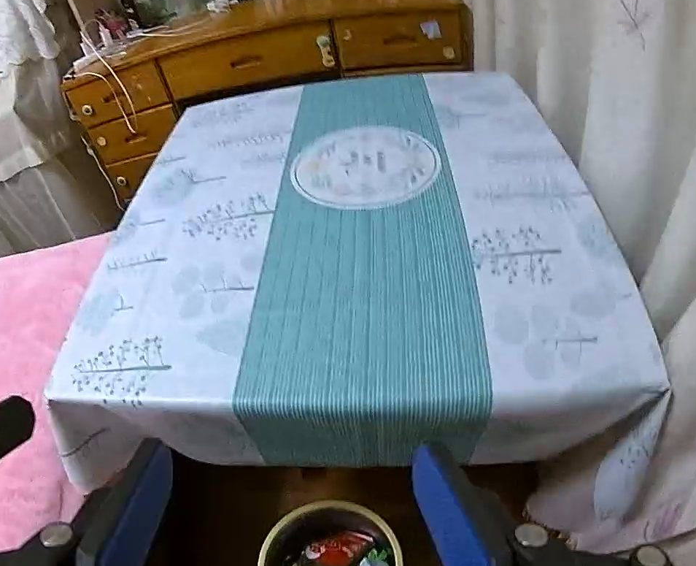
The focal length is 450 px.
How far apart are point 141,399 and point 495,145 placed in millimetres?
548

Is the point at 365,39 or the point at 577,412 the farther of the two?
the point at 365,39

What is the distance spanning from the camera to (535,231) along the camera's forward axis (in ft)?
1.545

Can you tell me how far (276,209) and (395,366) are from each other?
0.267 m

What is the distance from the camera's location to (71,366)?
1.390 feet

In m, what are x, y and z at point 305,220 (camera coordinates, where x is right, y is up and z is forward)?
(-0.049, 0.074, 0.525)

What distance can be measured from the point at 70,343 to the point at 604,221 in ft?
2.122

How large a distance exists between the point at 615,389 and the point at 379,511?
0.683 meters

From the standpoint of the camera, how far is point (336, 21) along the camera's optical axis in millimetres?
996

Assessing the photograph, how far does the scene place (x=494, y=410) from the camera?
0.355m

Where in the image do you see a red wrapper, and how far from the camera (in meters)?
[336,551], 0.707 meters

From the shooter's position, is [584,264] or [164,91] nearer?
[584,264]

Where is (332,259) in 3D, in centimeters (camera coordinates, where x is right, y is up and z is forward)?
(-1.6, 2.5, 47.7)

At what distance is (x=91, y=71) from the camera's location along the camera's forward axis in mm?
1057

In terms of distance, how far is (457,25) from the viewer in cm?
98.9

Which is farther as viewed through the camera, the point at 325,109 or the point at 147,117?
the point at 147,117

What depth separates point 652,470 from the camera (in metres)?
0.402

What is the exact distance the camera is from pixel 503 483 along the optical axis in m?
0.861
